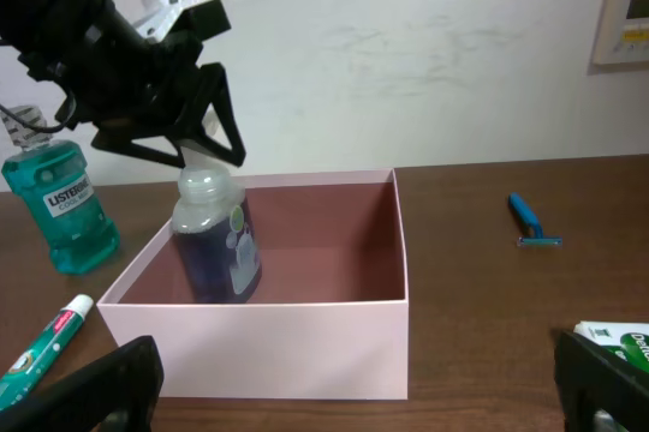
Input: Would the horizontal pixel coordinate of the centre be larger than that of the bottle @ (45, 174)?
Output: Yes
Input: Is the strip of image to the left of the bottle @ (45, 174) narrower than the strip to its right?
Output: Yes
